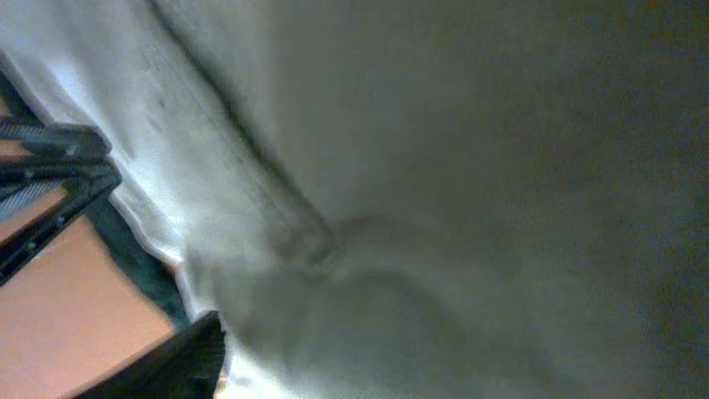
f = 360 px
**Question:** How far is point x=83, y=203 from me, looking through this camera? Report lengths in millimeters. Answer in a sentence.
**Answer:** Measured from the camera, point x=83, y=203 is 177 millimeters away.

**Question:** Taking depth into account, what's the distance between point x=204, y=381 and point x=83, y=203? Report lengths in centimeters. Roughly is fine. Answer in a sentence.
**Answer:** The straight-line distance between point x=204, y=381 and point x=83, y=203 is 14 centimeters.

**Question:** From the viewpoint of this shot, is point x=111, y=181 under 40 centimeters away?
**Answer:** yes

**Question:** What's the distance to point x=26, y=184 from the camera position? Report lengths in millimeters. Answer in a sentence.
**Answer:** Along the camera's viewing axis, point x=26, y=184 is 161 millimeters out.

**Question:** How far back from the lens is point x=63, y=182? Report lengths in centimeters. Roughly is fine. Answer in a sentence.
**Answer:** Relative to the camera, point x=63, y=182 sits at a depth of 17 centimeters.

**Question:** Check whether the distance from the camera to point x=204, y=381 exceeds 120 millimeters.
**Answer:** no

